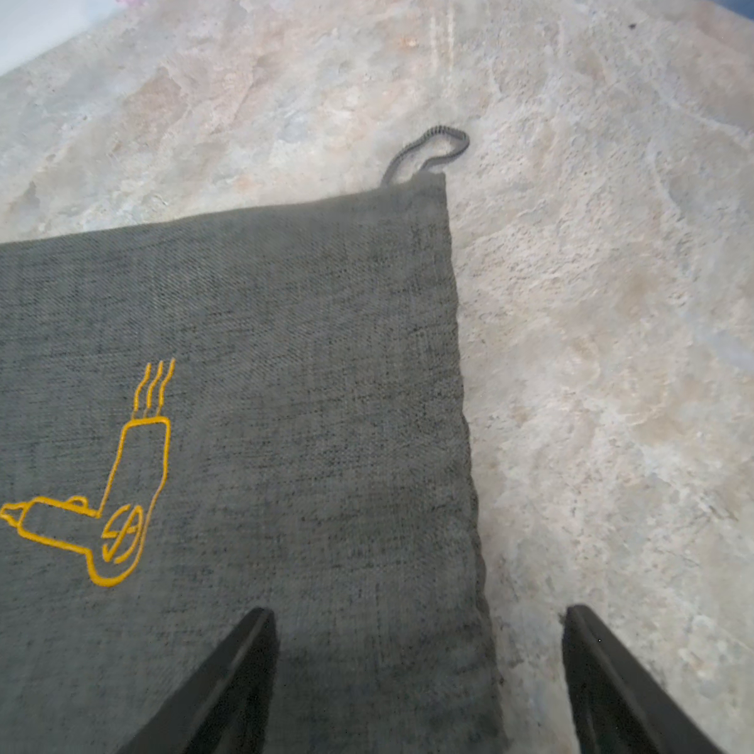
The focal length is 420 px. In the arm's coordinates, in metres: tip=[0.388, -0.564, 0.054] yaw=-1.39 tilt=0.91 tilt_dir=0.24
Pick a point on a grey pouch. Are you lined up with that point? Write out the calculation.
Grey pouch: pixel (218, 391)
Going straight down, the gripper lands at: (427, 618)
Gap right in the picture ≈ -0.070 m
Gap up in the picture ≈ 0.064 m
Picture right, in the arm's axes = (cos(yaw), sin(yaw)) = (cos(-1.39), sin(-1.39)) = (0.180, -0.984)
Picture up, in the arm's axes = (-sin(yaw), cos(yaw)) = (0.984, 0.180)
Move = gap right × picture right + gap up × picture up = -0.070 × (0.180, -0.984) + 0.064 × (0.984, 0.180) = (0.050, 0.080) m
Target = tip + move = (0.388, -0.564) + (0.050, 0.080) = (0.438, -0.484) m
Length of the move = √(0.050² + 0.080²) = 0.094 m
Lined up (within 0.02 m)? 0.094 ≥ 0.02, so no
